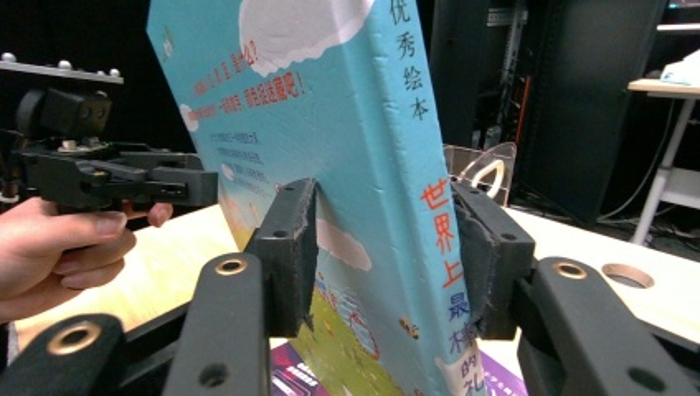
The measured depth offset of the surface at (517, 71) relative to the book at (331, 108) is 178.9 cm.
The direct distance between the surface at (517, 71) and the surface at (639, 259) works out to 169.6 cm.
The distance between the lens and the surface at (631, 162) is 160.4 cm.
